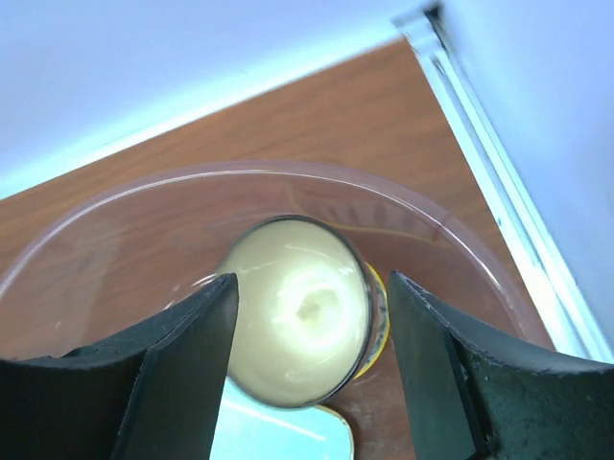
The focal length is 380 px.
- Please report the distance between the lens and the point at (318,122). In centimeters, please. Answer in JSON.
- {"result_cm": 46.9}
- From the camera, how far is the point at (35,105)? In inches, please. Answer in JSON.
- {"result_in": 18.4}
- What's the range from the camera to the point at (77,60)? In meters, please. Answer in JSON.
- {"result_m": 0.427}
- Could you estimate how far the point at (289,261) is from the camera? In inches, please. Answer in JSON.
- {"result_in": 12.1}
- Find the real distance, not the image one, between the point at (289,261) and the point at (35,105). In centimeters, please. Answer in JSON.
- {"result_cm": 41.0}
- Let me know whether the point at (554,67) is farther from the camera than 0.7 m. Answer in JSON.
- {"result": false}
